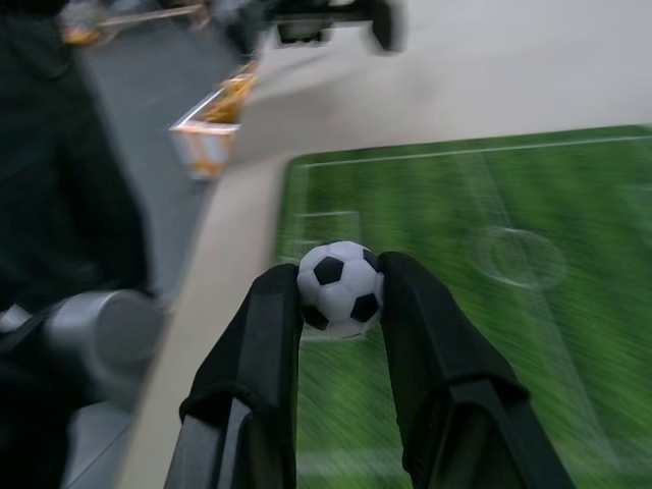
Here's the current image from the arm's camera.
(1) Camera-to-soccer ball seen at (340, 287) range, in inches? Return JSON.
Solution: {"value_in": 3.4}
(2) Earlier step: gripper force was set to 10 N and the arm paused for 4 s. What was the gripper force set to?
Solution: 10 N
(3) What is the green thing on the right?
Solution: It is a green mat with white lines, marked like a soccer field.
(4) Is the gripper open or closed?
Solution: The gripper is partly closed, with its fingers holding a small ball.
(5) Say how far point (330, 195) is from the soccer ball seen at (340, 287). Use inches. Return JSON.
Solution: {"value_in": 6.2}
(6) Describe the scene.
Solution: A gripper with two black fingers holds a small black and white ball above a light tabletop. A green mat printed like a sports field lies on the table. Beyond the table edge on the left are a dark floor, a blurry container with orange contents and what looks like dark clothing.
